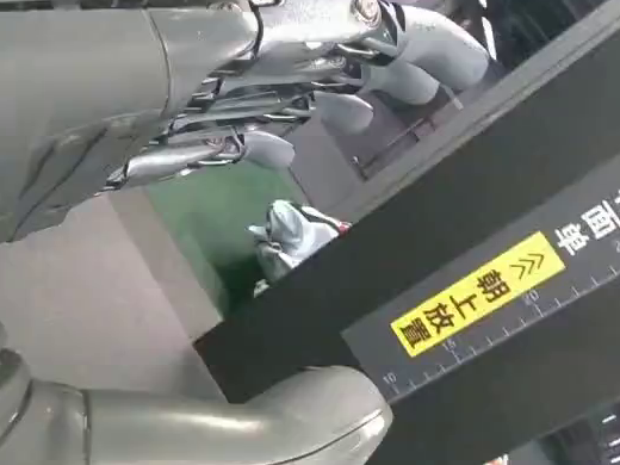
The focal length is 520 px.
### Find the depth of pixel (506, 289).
roughly 27.6 cm

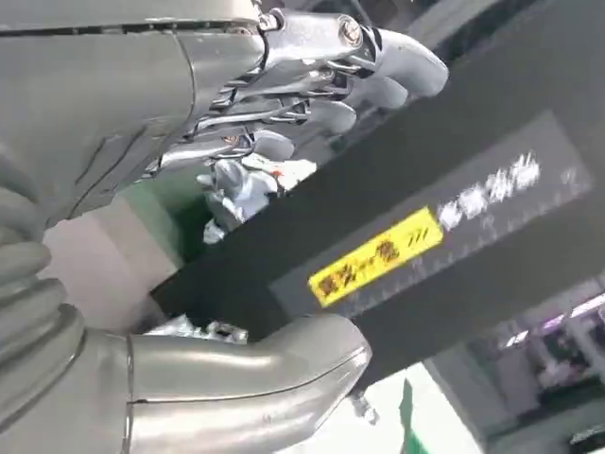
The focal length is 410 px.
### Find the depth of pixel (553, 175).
roughly 23.4 cm

